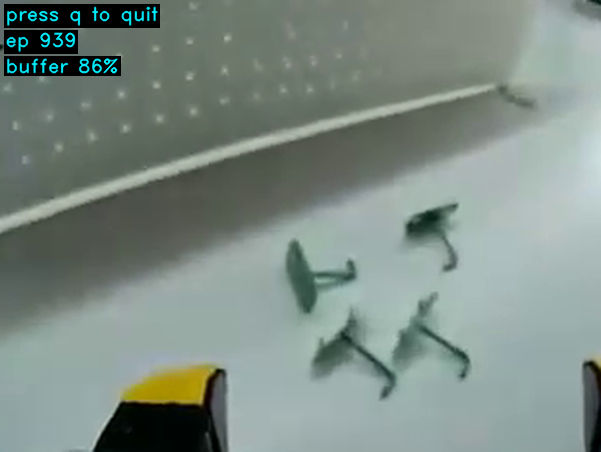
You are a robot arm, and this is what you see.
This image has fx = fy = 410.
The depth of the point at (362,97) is thirty-seven centimetres.
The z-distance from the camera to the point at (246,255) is twenty-six centimetres.
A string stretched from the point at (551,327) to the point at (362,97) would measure twenty-six centimetres.
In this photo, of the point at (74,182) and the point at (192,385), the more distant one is the point at (74,182).
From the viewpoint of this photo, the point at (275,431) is eighteen centimetres away.
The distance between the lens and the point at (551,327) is twenty-three centimetres.
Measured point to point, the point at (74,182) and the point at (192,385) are twenty-three centimetres apart.
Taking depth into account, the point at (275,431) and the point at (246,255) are eleven centimetres apart.
